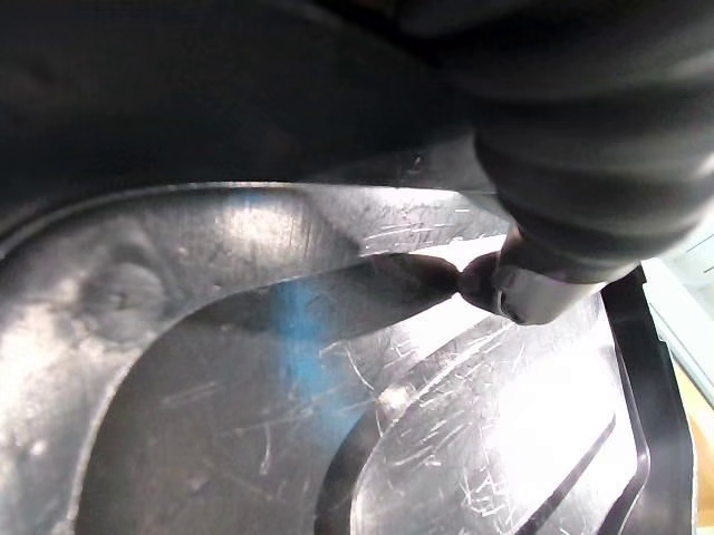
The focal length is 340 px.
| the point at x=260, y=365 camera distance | 7.2 centimeters |
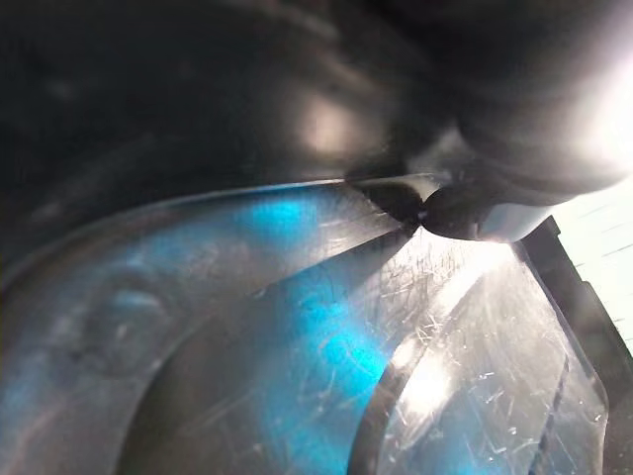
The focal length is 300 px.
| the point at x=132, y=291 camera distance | 7.6 centimeters |
